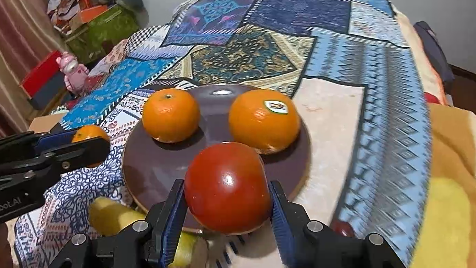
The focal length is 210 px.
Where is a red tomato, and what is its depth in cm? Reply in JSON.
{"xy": [226, 187], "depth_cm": 8.9}
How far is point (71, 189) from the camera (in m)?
0.204
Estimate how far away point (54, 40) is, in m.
1.114
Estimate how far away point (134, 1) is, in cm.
122.7
